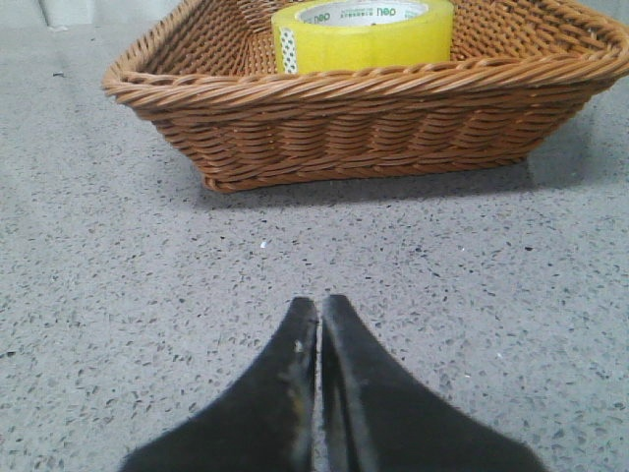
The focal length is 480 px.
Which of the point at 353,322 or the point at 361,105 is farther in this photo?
the point at 361,105

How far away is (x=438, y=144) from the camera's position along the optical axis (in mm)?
235

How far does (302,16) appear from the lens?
1.022 ft

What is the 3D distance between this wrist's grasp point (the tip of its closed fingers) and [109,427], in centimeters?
7.8

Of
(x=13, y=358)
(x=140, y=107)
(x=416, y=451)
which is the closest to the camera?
(x=416, y=451)

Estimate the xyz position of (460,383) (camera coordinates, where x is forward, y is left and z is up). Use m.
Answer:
(0.155, -0.046, -0.053)

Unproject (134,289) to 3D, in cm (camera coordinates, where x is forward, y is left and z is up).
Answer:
(20.1, 7.5, -3.0)

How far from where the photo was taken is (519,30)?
303 mm

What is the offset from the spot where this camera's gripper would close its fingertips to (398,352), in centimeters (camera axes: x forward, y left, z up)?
(4.9, -2.9, -1.3)

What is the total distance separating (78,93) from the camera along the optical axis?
0.404 metres

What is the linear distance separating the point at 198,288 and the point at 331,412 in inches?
5.00

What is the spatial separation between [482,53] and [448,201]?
6.20 inches

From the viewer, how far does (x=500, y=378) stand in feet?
0.509

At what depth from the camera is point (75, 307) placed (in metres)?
0.194

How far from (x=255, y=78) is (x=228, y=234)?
0.073m

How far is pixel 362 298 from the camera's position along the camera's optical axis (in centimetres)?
18.8

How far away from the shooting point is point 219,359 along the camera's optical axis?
16.8 cm

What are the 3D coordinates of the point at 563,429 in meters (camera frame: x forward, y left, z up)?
(0.140, -0.071, -0.061)

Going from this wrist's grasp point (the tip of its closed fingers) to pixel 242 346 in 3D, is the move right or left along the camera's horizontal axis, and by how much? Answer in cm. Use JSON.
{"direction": "left", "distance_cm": 2.5}

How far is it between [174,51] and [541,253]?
0.225m

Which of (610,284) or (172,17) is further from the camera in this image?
(172,17)

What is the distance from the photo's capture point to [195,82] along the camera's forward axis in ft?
0.654

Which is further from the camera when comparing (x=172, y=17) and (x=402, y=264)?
(x=172, y=17)

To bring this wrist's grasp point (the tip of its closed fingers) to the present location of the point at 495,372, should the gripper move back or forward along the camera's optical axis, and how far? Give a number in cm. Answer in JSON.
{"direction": "forward", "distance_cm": 4.0}

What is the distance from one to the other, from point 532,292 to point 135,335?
0.149 m

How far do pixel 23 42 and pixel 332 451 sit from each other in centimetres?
63.8

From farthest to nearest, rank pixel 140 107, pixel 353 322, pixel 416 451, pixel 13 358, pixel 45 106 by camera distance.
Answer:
pixel 45 106 → pixel 140 107 → pixel 13 358 → pixel 353 322 → pixel 416 451
